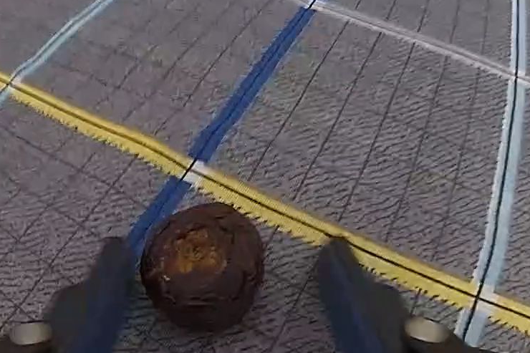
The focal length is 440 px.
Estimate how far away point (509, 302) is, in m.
0.108
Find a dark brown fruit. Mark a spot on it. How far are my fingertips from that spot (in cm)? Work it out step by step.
Where the fingertips would meet: at (227, 257), depth: about 12.9 cm
Dark brown fruit: at (200, 267), depth: about 10.7 cm
Ahead = object depth - fingertip depth = 10.7 - 12.9 = -2.2 cm
Right of the fingertips: about -0.7 cm
Down from the fingertips: about -0.4 cm
Straight-line distance = sqrt(ahead^2 + right^2 + down^2) = sqrt((-2.2)^2 + (-0.7)^2 + (-0.4)^2) = 2.3 cm
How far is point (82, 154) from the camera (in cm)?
15.9
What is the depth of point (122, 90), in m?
0.178
